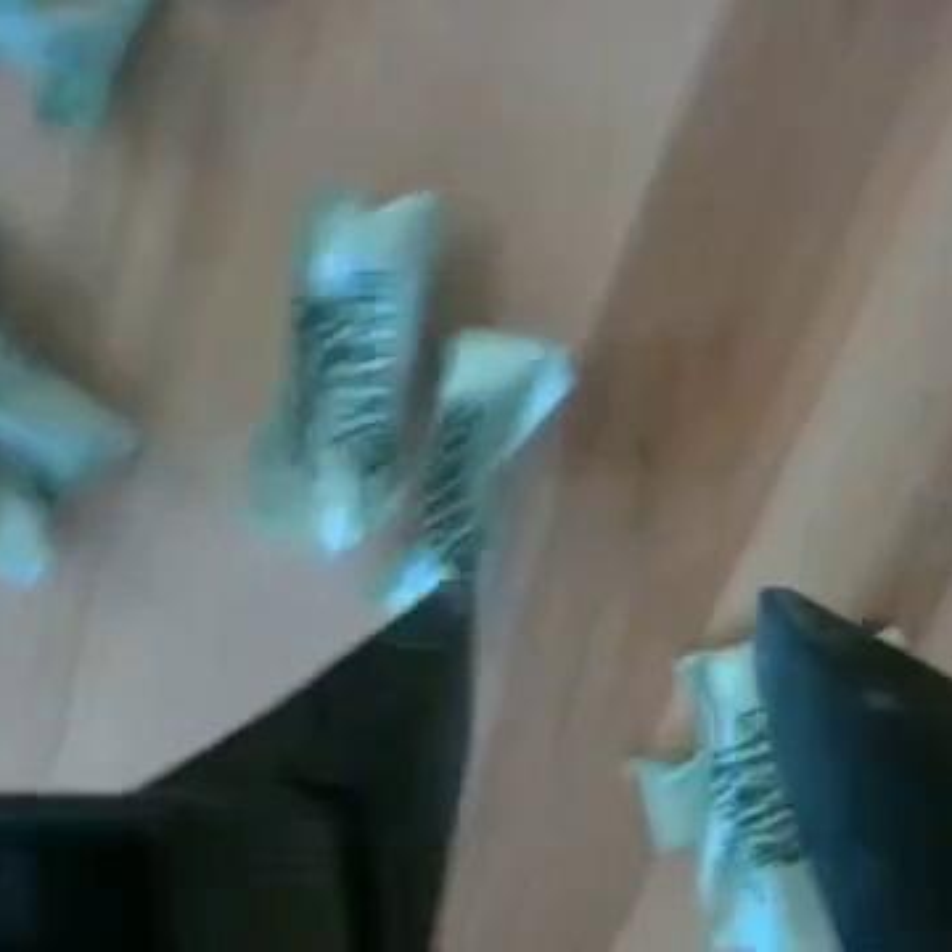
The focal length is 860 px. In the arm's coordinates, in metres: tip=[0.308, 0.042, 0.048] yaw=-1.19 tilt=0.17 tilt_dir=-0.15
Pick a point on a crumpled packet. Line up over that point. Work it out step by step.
Crumpled packet: pixel (717, 797)
Where the gripper would land: (581, 529)
Gap right in the image: about 0.026 m
Gap up in the image: about -0.053 m
Image right, in the arm's axes = (cos(yaw), sin(yaw)) = (cos(-1.19), sin(-1.19)) = (0.372, -0.928)
Image up, in the arm's axes = (-sin(yaw), cos(yaw)) = (0.928, 0.372)
Move = gap right * image right + gap up * image up = 0.026 * (0.372, -0.928) + (-0.053) * (0.928, 0.372) = (-0.040, -0.044) m
New position = tip + move = (0.308, 0.042) + (-0.040, -0.044) = (0.268, -0.002) m
Length of the move = sqrt((-0.040)^2 + (-0.044)^2) = 0.059 m
Lined up before moving (within 0.02 m)? 0.059 >= 0.02, so no
